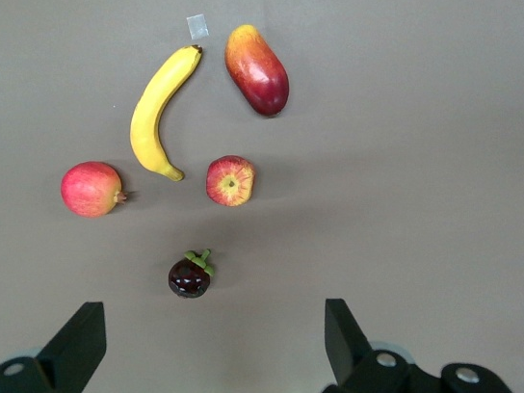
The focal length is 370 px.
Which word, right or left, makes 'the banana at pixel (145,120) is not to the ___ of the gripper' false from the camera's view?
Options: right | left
left
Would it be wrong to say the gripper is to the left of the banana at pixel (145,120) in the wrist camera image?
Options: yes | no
yes
